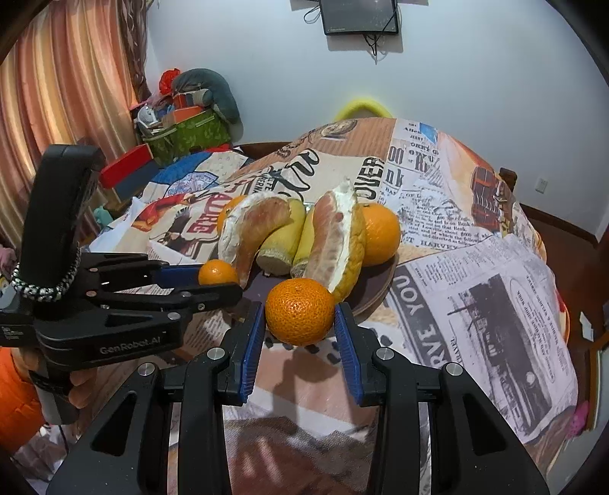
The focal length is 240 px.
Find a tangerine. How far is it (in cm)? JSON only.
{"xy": [299, 310], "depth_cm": 11.1}
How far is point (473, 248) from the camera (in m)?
0.227
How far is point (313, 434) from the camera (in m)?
0.125
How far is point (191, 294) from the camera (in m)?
0.136
